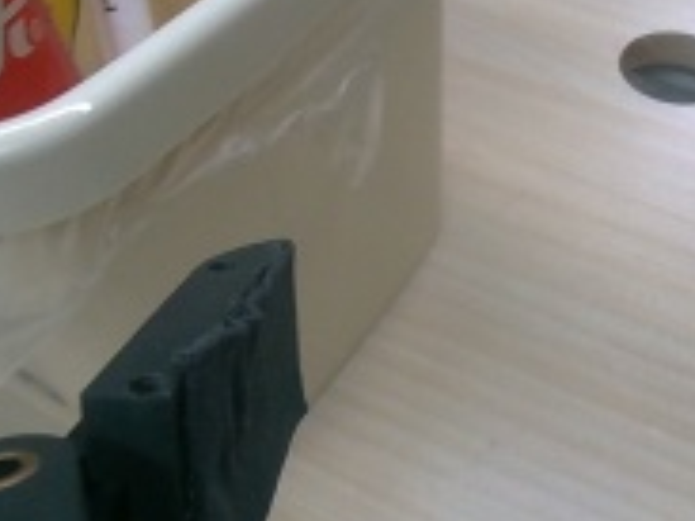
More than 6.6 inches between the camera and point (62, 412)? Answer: yes
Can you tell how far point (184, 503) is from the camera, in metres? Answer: 0.072
